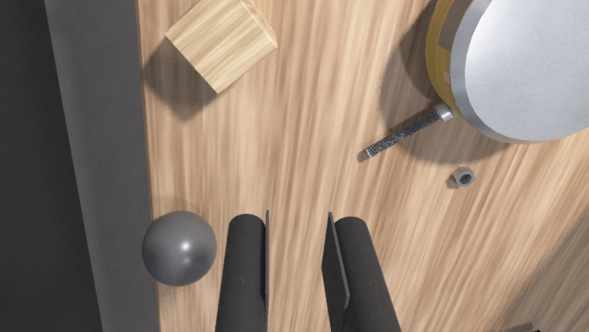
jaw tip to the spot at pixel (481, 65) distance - 10.4 cm
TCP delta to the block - 2.5 cm left, 3.8 cm up, 6.9 cm forward
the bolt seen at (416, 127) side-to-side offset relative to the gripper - 6.6 cm right
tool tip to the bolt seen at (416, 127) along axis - 9.5 cm
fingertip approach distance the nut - 9.9 cm
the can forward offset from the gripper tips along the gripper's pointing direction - 6.8 cm
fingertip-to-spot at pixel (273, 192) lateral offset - 0.5 cm left
